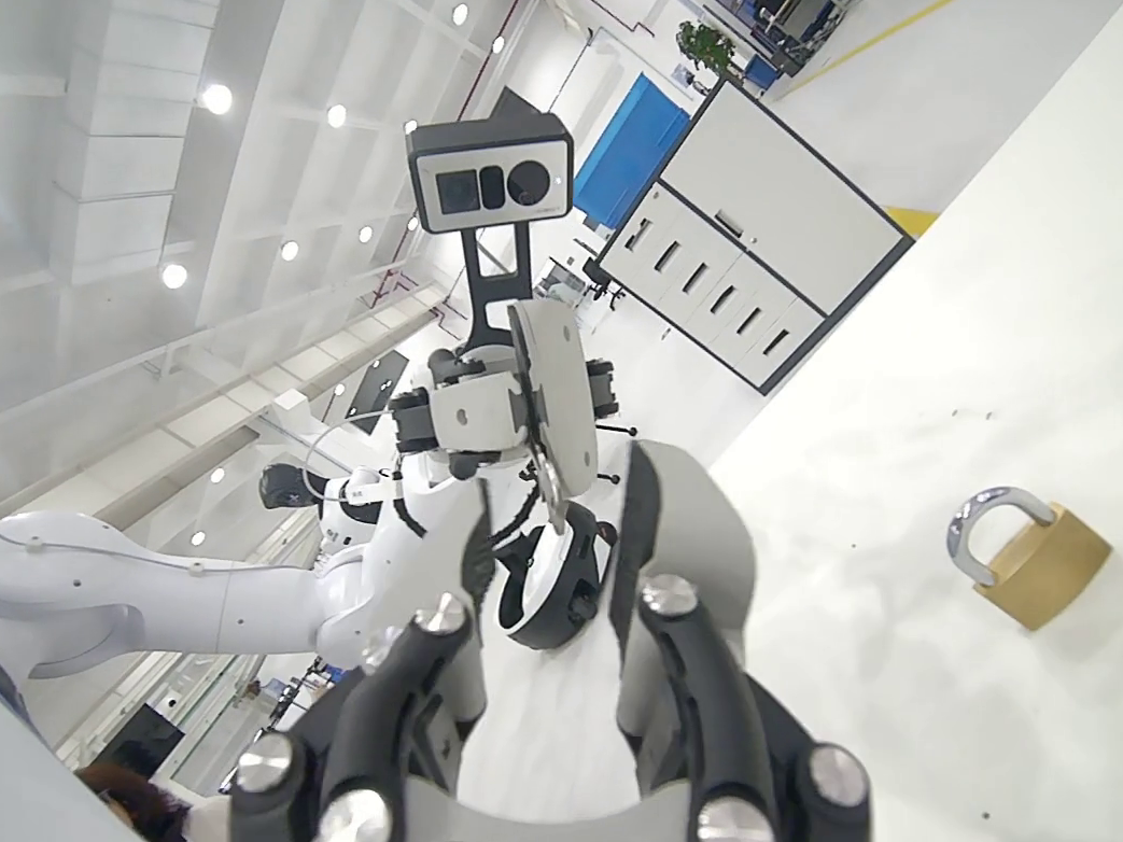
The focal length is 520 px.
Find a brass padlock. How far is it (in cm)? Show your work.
Pixel: (1054, 557)
Endpoints: (986, 597), (1056, 503)
Size in pixels = √((1056 - 986)² + (597 - 503)²) = 117 px
Actual size ≈ 4.3 cm
Distance from the camera = focal length · actual size / size in pixels = 520 · 4.3 / 117 = 19.1 cm
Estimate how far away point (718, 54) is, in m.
5.579
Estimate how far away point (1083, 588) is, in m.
0.189
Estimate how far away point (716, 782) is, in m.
0.067
